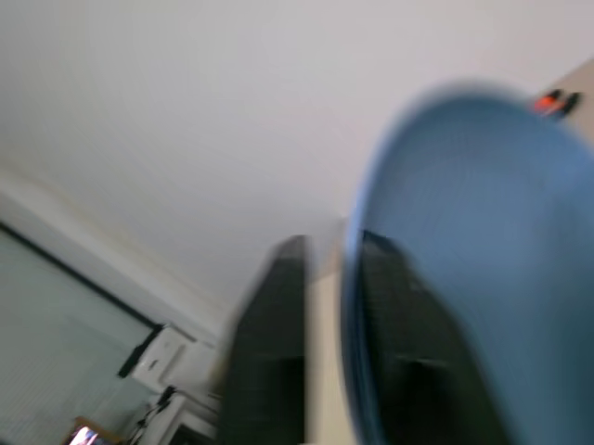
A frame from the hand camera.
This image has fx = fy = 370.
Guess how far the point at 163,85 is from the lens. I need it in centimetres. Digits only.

81.7

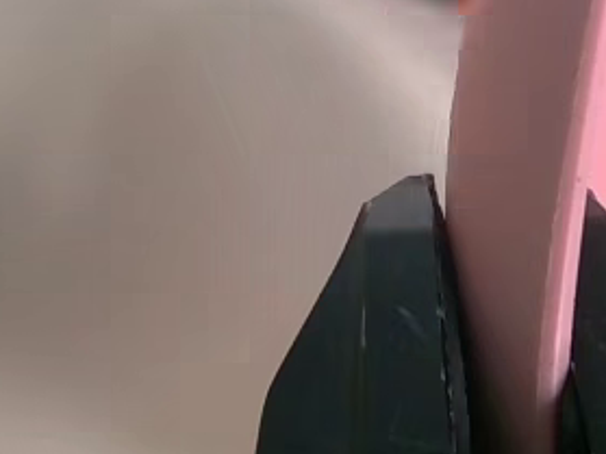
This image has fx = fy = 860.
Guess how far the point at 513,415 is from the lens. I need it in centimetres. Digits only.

6.6

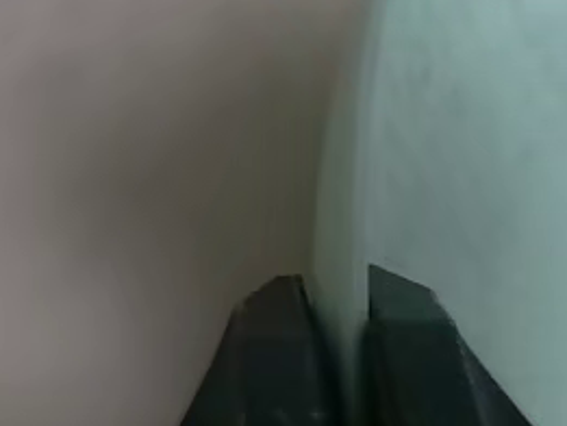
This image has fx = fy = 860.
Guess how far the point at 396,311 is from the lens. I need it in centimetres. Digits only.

7.9

